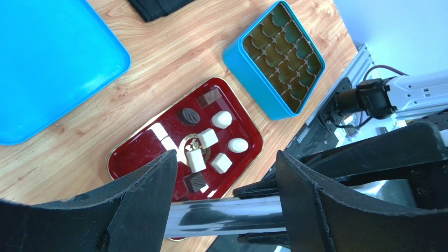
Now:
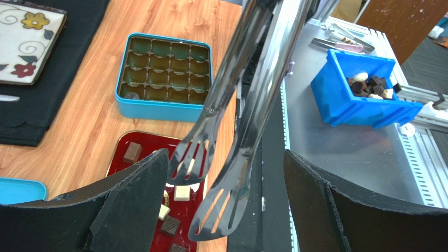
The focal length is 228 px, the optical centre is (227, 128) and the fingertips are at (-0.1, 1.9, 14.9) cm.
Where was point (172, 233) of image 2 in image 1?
[195, 190]
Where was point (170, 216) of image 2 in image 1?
[201, 174]
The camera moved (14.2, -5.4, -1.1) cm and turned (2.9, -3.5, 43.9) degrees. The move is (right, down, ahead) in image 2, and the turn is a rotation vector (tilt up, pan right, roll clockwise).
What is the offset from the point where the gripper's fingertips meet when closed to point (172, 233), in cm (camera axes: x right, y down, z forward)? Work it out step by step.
Match in image 1: (195, 190)
Lens distortion: small
Corrected for the turn = (195, 190) rotated by (-2.9, 3.5, -43.9) degrees = (264, 201)
Parallax in x = 264 − 172 = 92 px
Pixels from centre = 264 − 227 = 37 px
Depth = (focal length × move right − pixels from centre × move ahead) ÷ parallax = (228 × 14.2 − 37 × (-1.1)) ÷ 92 = (3237.6 − (-40.7)) ÷ 92 = 3278.3 ÷ 92 = 35.6 cm
Right of the camera ≈ -8.6 cm
Down from the camera ≈ 16.6 cm
Offset = (right, down, depth) − fingertips = (-8.6, 16.6, 35.6) − (-0.1, 1.9, 14.9) = (-8.5, 14.7, 20.7) cm
Between the fingers? no
